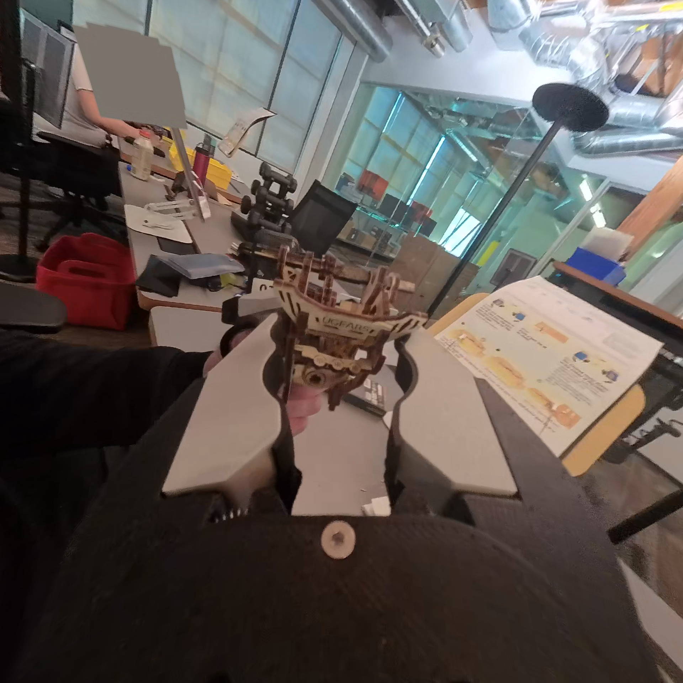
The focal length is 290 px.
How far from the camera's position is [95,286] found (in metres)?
1.23

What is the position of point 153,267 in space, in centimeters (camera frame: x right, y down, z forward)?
(-45.5, -17.8, 69.2)

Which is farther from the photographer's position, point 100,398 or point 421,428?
point 100,398

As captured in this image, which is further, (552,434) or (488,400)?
(552,434)

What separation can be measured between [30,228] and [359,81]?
15.394 ft

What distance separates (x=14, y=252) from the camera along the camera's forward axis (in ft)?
5.01

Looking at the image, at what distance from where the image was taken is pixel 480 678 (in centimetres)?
3.6

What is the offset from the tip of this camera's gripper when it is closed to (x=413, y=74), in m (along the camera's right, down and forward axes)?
(0.930, -3.421, 3.531)

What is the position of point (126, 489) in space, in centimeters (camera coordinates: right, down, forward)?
(-4.5, 3.1, 6.0)

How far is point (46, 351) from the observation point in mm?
271

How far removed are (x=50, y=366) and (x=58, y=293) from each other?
131.9cm

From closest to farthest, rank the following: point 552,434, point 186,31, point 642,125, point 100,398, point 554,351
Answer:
point 100,398
point 552,434
point 554,351
point 642,125
point 186,31

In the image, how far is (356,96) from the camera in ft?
14.88

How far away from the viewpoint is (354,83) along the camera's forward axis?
171.26 inches

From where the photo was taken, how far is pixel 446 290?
2.02m

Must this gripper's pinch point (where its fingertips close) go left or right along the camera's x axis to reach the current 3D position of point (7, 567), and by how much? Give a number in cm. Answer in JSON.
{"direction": "left", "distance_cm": 24.1}

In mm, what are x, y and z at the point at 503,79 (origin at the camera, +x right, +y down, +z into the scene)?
(1627, -2624, 2870)

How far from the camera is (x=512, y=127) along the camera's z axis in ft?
12.95

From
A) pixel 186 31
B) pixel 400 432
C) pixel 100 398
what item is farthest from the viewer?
pixel 186 31

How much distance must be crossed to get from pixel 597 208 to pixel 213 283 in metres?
4.54

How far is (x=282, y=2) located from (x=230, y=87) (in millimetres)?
1212

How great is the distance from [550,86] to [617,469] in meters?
3.33

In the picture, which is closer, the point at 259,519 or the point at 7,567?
the point at 259,519

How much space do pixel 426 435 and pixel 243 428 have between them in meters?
0.05

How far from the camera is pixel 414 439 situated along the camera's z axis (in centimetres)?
7.2

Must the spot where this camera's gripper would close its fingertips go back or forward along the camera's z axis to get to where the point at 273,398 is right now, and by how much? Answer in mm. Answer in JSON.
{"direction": "back", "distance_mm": 69}

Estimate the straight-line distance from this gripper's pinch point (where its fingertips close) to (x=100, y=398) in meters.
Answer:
0.26
